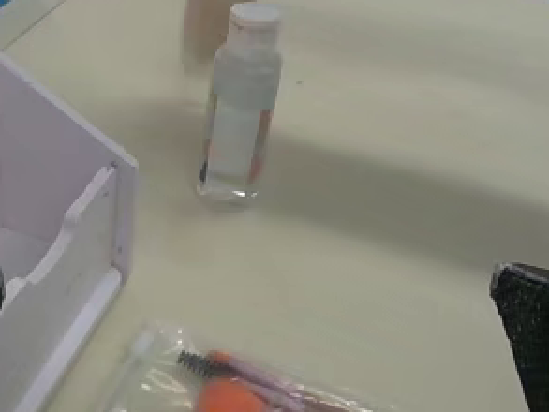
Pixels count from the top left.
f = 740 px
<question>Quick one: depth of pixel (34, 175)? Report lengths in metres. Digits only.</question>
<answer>0.288</answer>
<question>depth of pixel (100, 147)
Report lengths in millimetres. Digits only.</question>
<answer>278</answer>
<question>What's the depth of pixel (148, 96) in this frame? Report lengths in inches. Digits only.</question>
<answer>17.8</answer>
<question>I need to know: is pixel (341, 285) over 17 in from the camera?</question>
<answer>No.</answer>
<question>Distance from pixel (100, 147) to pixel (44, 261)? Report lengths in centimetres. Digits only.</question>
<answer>5.3</answer>
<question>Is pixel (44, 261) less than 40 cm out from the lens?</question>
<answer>Yes.</answer>
